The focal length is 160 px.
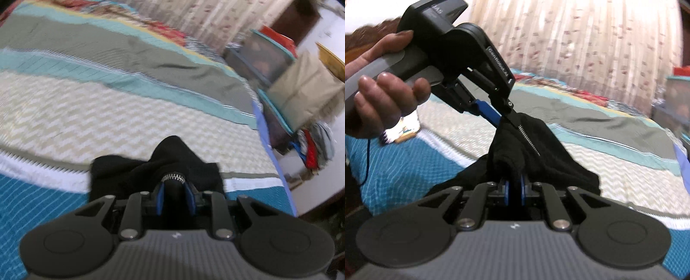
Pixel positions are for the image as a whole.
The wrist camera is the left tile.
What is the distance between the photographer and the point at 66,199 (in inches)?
8.41

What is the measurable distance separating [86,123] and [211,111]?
0.485 m

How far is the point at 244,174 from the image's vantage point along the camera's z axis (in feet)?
1.584

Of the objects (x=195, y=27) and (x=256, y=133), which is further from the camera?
(x=195, y=27)

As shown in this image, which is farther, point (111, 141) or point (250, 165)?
point (250, 165)

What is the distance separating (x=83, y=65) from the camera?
40.6 cm

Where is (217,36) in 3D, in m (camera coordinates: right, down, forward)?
(0.350, -0.953, 1.109)

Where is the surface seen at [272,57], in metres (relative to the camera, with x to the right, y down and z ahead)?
(0.675, -0.635, 0.857)

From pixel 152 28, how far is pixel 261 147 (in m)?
0.836

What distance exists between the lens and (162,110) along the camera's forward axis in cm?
49.2

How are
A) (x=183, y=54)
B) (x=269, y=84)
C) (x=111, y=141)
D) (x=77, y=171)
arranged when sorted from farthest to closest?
(x=269, y=84) → (x=183, y=54) → (x=111, y=141) → (x=77, y=171)

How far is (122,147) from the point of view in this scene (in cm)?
34.5

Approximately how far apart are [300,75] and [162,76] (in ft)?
2.597

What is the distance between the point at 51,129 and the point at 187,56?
0.669 metres

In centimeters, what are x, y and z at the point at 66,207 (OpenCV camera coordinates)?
(-18.2, 10.0, 20.5)

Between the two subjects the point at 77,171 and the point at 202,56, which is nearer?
the point at 77,171

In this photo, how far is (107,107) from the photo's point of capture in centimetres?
39.6

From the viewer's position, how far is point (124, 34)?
1.752ft

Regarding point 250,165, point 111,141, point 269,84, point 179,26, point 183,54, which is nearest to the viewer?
point 111,141

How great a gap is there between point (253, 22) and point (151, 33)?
96.9 cm

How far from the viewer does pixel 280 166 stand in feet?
2.365

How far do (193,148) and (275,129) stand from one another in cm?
60.5

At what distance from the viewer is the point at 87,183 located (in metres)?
0.254
